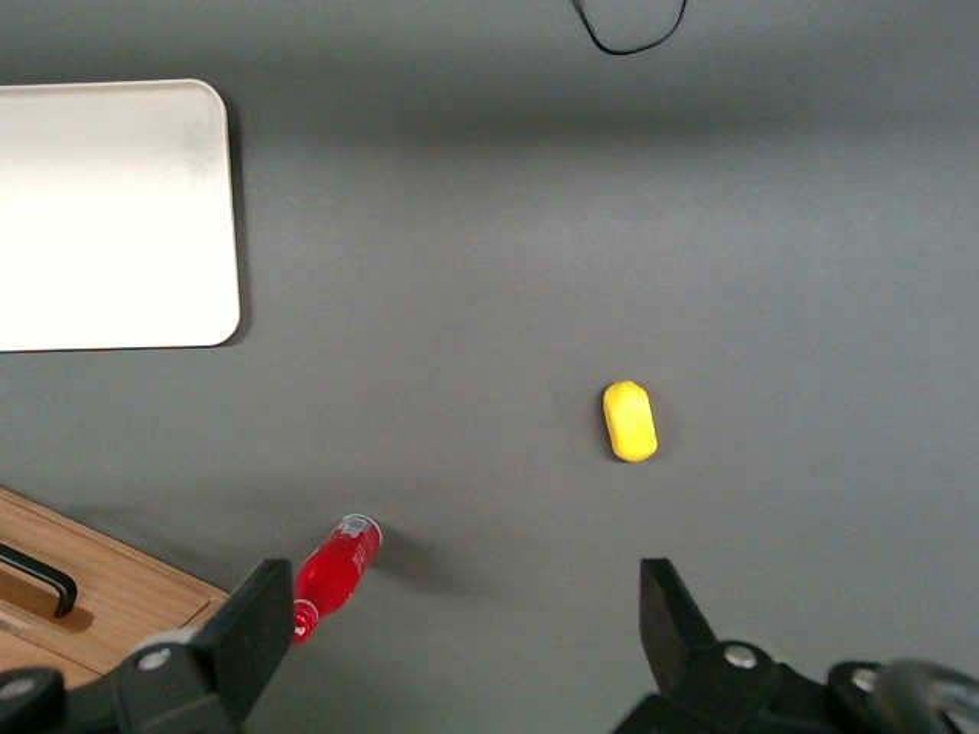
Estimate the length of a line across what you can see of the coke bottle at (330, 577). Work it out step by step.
True size ≈ 5.2 cm
Opposite edges: (308, 558), (350, 595)
Apparent size = √((350 − 308)² + (595 − 558)²) = 56 px
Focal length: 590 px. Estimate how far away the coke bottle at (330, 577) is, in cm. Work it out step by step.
Depth = focal length × true size ÷ apparent size = 590 × 5.2 ÷ 56 = 54.8 cm
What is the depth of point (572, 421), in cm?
61.7
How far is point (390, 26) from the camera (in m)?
0.579
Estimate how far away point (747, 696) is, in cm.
8.4
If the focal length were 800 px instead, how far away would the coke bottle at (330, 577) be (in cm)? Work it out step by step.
Depth = focal length × true size ÷ apparent size = 800 × 5.2 ÷ 56 = 74.3 cm
